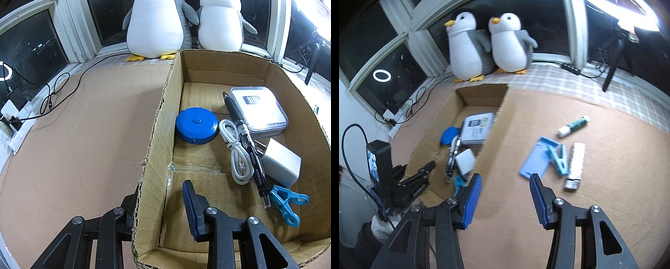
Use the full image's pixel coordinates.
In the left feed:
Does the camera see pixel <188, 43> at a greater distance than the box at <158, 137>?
yes

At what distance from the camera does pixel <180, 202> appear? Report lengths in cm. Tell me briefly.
Approximately 11.9 centimetres.

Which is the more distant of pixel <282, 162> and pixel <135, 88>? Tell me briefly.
That's pixel <135, 88>.

